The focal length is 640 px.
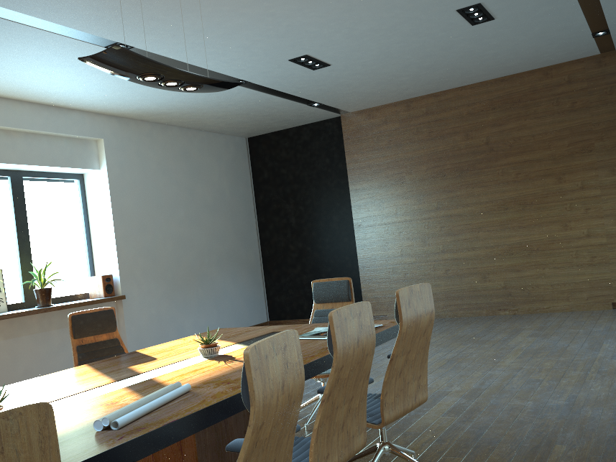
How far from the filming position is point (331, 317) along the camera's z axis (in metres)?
2.65

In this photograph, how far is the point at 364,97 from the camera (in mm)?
10272

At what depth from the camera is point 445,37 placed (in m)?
7.65

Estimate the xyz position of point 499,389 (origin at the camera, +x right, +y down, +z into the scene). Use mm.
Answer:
(1651, 1367, 5491)

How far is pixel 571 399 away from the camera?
4925mm

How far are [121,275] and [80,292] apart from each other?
0.64m

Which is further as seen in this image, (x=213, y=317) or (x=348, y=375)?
(x=213, y=317)

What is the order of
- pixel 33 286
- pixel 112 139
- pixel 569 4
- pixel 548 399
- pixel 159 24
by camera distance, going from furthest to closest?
pixel 112 139 > pixel 33 286 > pixel 569 4 > pixel 159 24 > pixel 548 399

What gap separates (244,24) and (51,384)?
4.16 metres

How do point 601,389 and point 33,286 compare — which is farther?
point 33,286

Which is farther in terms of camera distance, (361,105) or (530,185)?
(361,105)

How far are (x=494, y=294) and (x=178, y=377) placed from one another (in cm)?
775

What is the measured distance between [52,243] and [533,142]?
23.8ft

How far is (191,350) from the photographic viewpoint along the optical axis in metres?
4.31

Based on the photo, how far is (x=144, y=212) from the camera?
32.2ft

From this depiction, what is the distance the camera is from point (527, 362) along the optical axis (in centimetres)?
642

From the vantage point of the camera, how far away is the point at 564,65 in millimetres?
9582

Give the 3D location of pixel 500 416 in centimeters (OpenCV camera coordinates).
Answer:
(142, 137, 469)

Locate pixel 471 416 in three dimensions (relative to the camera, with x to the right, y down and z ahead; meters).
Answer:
(1.23, 1.39, 4.77)

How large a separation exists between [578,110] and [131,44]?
256 inches

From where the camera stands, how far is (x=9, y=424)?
134cm

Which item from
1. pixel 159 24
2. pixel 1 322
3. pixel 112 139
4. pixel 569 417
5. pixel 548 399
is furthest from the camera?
pixel 112 139

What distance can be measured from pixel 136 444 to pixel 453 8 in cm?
586
